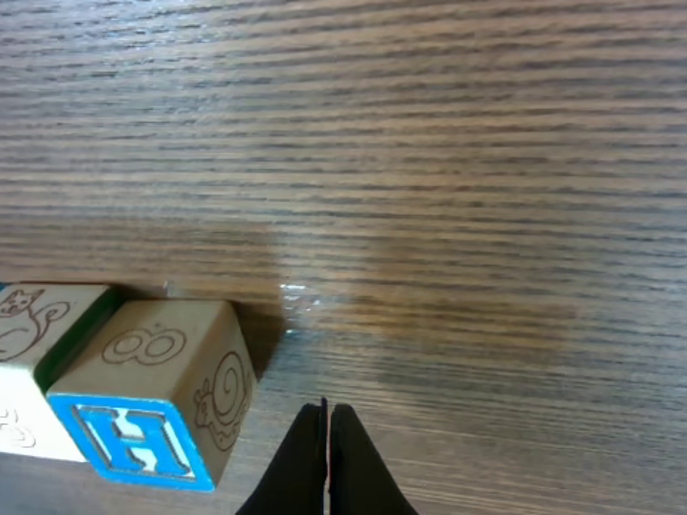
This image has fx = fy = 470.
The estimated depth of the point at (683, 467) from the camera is 114 mm.
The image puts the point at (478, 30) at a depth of 70 mm.
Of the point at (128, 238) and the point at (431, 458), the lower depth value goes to the point at (128, 238).
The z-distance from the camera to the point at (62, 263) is 110 mm.
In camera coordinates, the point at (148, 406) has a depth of 84 mm.
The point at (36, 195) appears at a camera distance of 100 mm.
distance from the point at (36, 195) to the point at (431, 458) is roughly 118 mm
